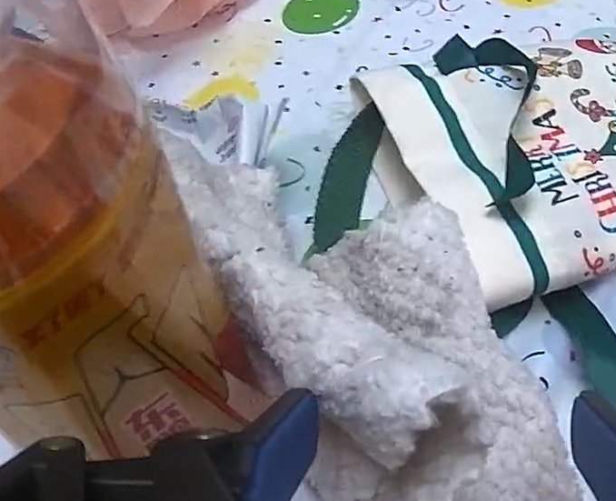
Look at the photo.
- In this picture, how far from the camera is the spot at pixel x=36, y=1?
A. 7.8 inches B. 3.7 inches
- B. 3.7 inches
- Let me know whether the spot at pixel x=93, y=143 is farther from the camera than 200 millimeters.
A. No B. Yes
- A. No
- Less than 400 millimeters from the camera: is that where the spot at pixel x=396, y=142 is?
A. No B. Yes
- B. Yes
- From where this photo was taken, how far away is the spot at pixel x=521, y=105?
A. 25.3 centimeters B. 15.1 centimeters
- A. 25.3 centimeters
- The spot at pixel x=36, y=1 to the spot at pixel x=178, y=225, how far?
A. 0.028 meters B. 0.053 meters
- B. 0.053 meters
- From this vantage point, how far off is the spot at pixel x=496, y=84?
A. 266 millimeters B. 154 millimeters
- A. 266 millimeters
